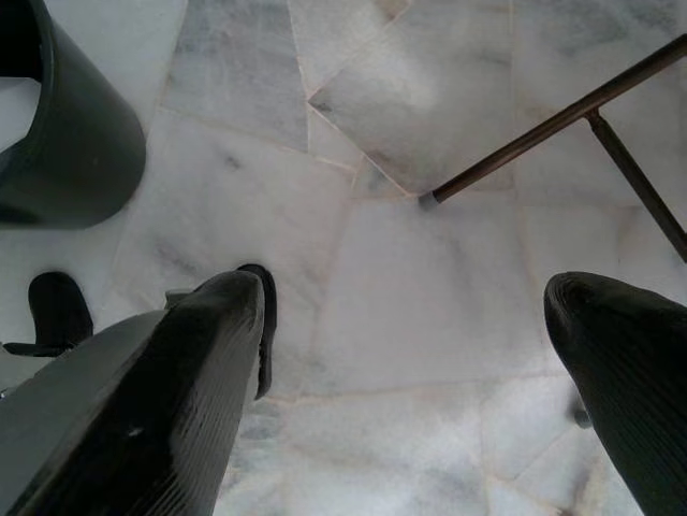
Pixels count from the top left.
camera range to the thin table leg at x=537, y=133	587 mm.
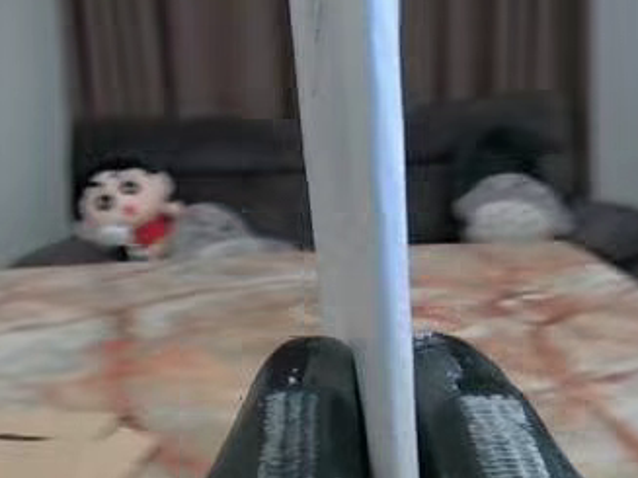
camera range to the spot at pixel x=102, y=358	693 mm.
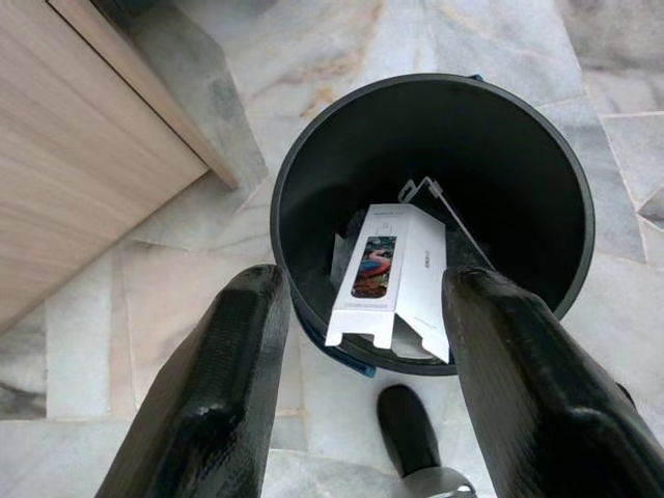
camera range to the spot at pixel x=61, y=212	529 mm.
